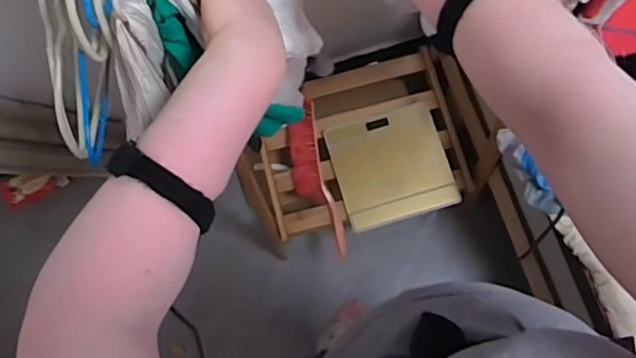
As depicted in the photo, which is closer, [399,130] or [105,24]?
[105,24]

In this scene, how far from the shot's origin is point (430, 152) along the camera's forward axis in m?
1.433

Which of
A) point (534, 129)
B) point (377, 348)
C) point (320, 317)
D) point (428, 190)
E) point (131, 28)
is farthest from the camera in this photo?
point (320, 317)

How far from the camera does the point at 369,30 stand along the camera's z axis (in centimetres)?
97.0

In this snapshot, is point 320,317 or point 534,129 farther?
point 320,317

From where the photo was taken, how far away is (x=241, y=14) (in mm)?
433

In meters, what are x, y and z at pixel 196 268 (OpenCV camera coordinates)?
(-0.319, 0.235, 1.456)

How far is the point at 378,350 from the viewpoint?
0.492 m

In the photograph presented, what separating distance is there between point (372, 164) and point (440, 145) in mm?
180

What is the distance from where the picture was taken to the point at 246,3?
0.447 meters

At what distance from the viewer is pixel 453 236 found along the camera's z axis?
1.585 meters

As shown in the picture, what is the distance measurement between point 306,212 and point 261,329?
0.366 meters

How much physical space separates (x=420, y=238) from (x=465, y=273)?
6.32 inches

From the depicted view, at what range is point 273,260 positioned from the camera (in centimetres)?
156.7

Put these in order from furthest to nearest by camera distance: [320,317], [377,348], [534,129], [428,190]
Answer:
[320,317]
[428,190]
[377,348]
[534,129]

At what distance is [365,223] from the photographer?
1.393m

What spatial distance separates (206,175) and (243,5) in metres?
0.148

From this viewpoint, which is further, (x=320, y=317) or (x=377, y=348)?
(x=320, y=317)

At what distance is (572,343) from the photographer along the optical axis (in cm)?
31.9

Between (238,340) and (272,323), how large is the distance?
0.343ft

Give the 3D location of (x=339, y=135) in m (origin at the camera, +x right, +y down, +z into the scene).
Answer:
(0.057, -0.113, 1.454)

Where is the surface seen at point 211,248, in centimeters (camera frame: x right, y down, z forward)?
(-28.5, 18.7, 148.6)

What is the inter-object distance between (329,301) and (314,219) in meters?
0.301
